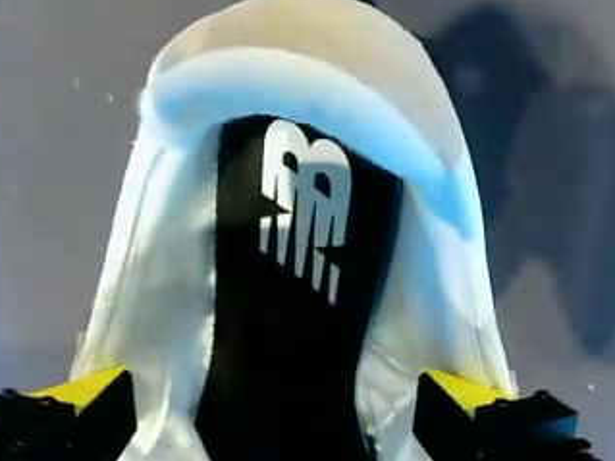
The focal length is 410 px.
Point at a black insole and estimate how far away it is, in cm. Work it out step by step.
Pixel: (307, 211)
Opposite edges: (216, 319), (365, 332)
Span in the image = √((365 - 216)² + (332 - 319)²) = 150 px
Real span ≈ 5.2 cm
Distance from the camera = focal length × real span / span in the image = 410 × 5.2 / 150 = 14.2 cm
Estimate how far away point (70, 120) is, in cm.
17.7
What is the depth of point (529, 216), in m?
0.16
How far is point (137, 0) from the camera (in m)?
0.16
